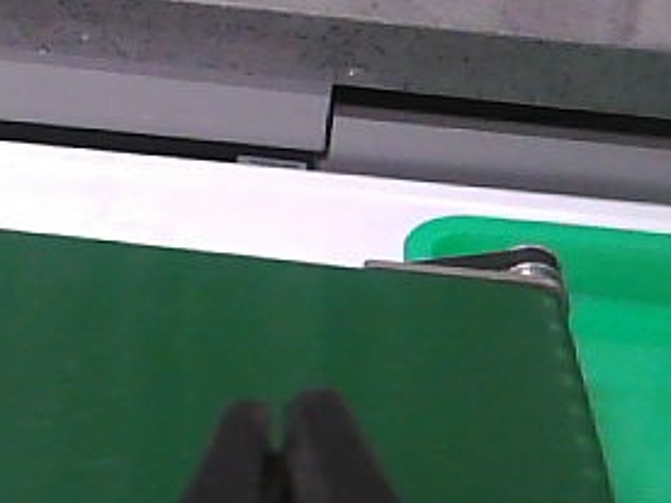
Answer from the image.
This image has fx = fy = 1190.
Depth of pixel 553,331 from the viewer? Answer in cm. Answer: 44.3 centimeters
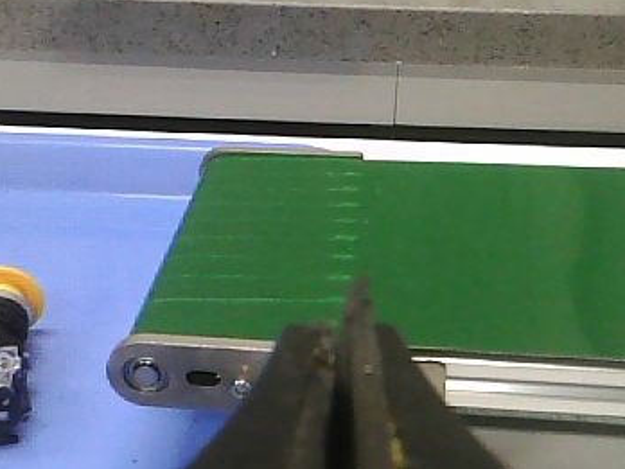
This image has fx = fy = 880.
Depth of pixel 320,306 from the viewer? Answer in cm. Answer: 32.9 centimeters
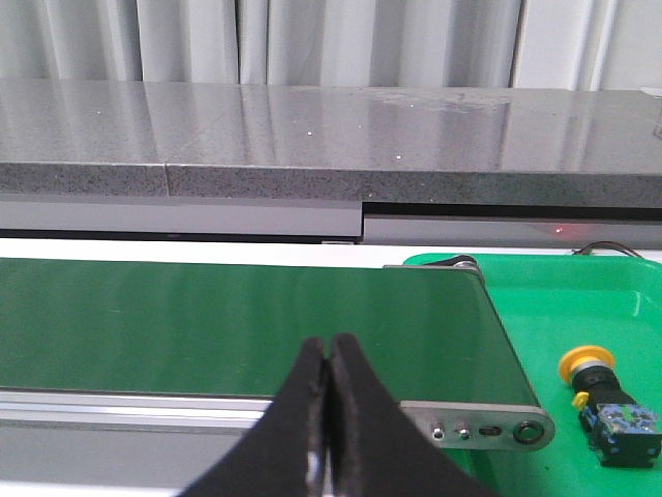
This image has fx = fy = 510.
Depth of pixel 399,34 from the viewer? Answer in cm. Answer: 111.5 centimeters
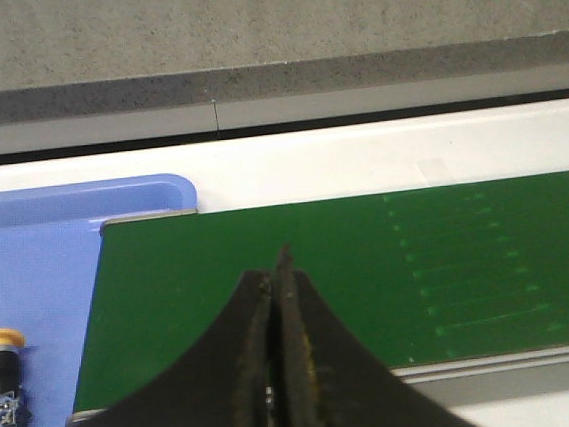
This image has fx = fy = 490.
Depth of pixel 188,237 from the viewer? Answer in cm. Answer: 38.8 centimeters
